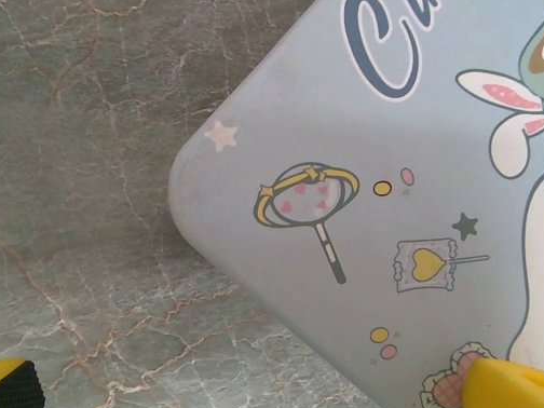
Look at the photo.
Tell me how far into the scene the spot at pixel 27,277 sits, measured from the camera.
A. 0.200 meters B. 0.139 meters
B
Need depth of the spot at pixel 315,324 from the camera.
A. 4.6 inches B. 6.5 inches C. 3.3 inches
C
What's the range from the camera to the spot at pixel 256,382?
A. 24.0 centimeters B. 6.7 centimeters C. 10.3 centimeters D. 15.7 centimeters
D
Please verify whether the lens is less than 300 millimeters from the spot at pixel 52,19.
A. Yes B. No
A
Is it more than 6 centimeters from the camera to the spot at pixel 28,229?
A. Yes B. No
A
